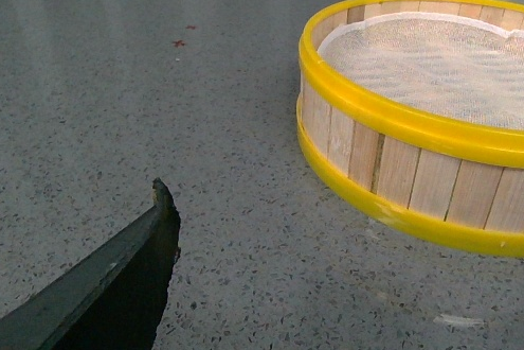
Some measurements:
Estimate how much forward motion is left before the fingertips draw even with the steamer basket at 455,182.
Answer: 7.1 cm
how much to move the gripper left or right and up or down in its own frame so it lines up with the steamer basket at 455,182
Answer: Right by 5.4 cm; down by 4.6 cm
